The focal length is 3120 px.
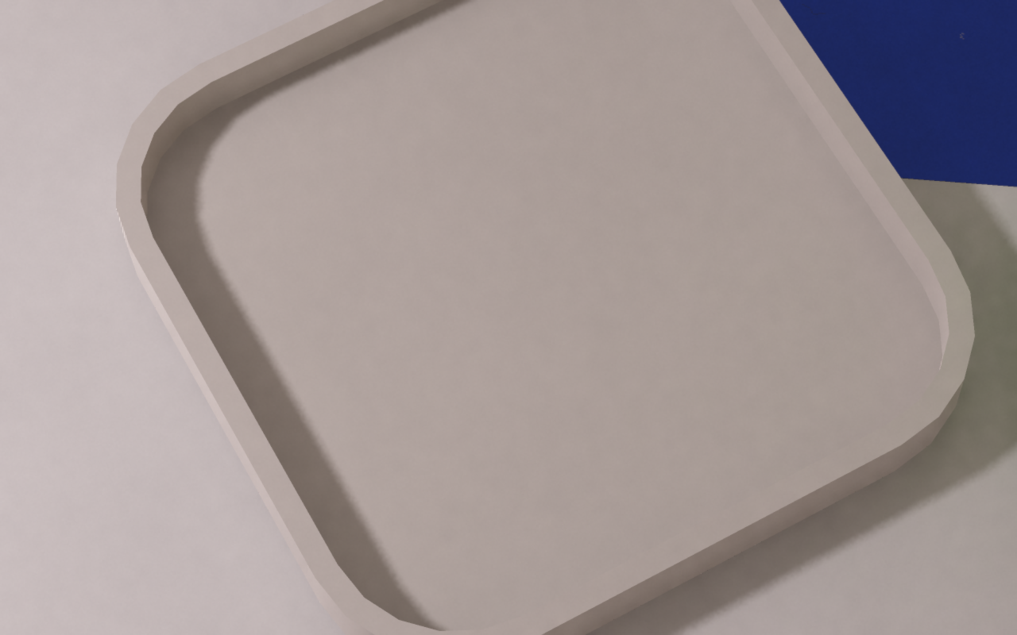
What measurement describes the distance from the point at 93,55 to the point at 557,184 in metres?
0.123

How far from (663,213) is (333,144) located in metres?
0.084

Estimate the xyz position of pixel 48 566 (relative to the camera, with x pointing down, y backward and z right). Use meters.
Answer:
(0.058, -0.730, -0.108)

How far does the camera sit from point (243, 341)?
751mm

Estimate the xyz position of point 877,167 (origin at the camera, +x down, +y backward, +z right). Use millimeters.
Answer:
(-36, -755, 89)

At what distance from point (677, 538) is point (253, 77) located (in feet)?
0.531

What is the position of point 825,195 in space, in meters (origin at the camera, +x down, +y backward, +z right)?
(-0.030, -0.767, 0.078)

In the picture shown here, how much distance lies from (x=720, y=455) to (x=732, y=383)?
0.74 inches

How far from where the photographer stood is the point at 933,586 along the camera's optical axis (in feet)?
2.384

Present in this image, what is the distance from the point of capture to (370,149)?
30.43 inches

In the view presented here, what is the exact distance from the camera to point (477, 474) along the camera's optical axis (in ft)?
2.415

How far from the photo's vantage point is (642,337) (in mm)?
751

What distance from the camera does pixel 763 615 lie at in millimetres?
724

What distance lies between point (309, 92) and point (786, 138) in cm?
12.0

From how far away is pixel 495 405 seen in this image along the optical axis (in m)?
0.743

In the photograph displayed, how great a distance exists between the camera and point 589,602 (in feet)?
2.323

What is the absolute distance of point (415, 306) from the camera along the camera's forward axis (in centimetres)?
75.5

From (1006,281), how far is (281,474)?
18.3 cm
